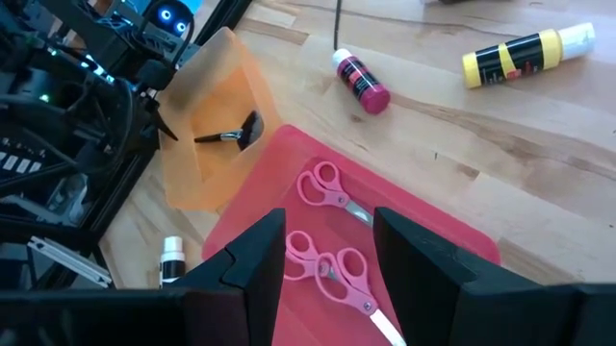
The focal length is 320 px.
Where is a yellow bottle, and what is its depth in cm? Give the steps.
Location: (533, 53)
Edge pixels: (524, 37), (534, 72)
Span in the image = sqrt((534 - 524)**2 + (72 - 37)**2) = 36 px
Actual span ~ 3.3 cm
Depth = focal length * actual span / span in the image = 320 * 3.3 / 36 = 29.3 cm
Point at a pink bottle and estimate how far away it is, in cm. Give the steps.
Location: (367, 87)
Edge pixels: (349, 90), (368, 72)
Span in the image = sqrt((368 - 349)**2 + (90 - 72)**2) = 26 px
Actual span ~ 2.9 cm
Depth = focal length * actual span / span in the image = 320 * 2.9 / 26 = 35.7 cm
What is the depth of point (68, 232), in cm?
58.9
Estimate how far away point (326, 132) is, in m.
0.408
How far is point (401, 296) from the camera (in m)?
0.085
